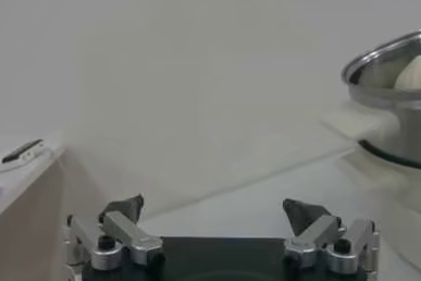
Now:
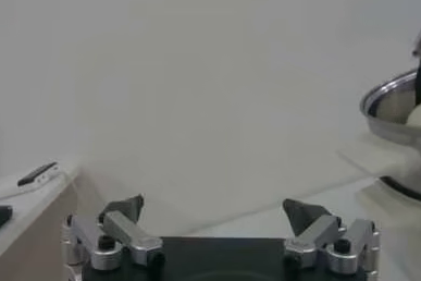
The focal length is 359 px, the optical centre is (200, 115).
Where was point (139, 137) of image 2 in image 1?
[125, 113]
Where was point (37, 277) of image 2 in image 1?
[26, 254]
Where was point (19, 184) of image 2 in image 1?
[3, 161]
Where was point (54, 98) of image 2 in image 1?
[37, 75]
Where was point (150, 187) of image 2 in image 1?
[137, 163]
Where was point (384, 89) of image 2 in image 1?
[366, 59]
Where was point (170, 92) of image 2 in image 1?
[155, 67]
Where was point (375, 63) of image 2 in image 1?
[359, 37]
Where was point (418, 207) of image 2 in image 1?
[395, 170]
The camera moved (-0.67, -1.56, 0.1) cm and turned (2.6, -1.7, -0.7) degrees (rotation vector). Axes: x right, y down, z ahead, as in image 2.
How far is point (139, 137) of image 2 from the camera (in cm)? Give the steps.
Same point in image 1: (125, 113)
Lens distortion: small
With the camera's turn undone = (125, 113) rotated by (-2.6, 1.7, 0.7) degrees = (136, 128)
Disparity in y = 128 - 137 = -9 px, too small to triangulate
Depth by eye ≈ 68.7 cm
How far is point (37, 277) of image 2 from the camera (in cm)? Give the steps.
Same point in image 1: (26, 254)
Lens distortion: small
With the camera's turn undone = (26, 254) rotated by (-2.6, 1.7, 0.7) degrees = (34, 269)
Disparity in y = 269 - 277 = -8 px, too small to triangulate
Depth by eye ≈ 75.2 cm
